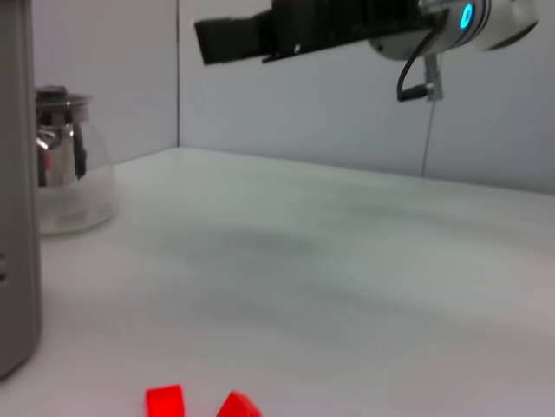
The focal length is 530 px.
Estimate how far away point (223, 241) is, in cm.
48.1
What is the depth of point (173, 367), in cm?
29.4
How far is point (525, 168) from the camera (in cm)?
74.5
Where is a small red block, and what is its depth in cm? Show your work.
Location: (165, 401)
Opposite edges: (146, 401), (183, 401)
Apparent size = 183 − 146 = 37 px
True size ≈ 1.6 cm
Distance = focal length × true size ÷ apparent size = 530 × 1.6 ÷ 37 = 22.9 cm
